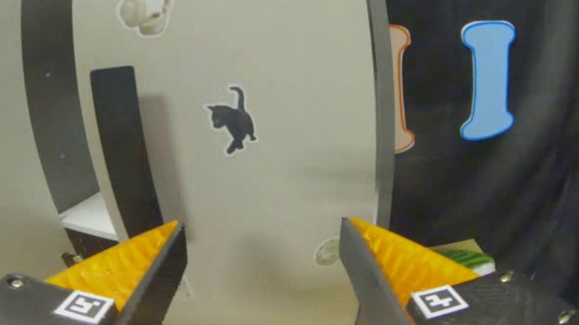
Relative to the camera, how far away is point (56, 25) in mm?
379

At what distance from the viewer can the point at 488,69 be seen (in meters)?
0.592

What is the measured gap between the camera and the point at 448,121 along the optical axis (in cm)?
65.8

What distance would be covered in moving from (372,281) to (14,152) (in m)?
0.485

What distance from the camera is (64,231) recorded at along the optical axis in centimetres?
44.8

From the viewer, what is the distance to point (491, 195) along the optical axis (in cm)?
73.1

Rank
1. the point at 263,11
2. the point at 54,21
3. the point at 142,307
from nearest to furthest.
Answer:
the point at 142,307 → the point at 263,11 → the point at 54,21

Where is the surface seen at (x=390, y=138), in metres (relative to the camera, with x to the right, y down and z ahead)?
(0.099, -0.023, 0.298)

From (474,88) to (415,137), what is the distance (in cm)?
19.0

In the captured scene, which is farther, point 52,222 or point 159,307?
point 52,222

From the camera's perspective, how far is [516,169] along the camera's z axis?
27.20 inches

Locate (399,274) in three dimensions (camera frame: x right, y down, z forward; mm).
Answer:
(42, 50, 109)

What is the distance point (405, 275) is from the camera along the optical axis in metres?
0.108

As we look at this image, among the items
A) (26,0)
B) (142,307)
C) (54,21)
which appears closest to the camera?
(142,307)

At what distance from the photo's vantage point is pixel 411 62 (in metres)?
0.606

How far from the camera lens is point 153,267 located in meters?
0.111

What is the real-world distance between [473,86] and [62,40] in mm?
852

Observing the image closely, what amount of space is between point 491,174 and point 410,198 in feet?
0.755

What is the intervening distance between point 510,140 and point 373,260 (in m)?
0.760

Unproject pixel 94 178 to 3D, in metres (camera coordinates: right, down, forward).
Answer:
(-0.382, 0.056, 0.544)

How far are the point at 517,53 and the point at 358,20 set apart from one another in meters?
0.593

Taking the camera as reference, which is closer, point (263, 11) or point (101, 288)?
point (101, 288)

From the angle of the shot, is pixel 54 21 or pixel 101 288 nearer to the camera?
pixel 101 288
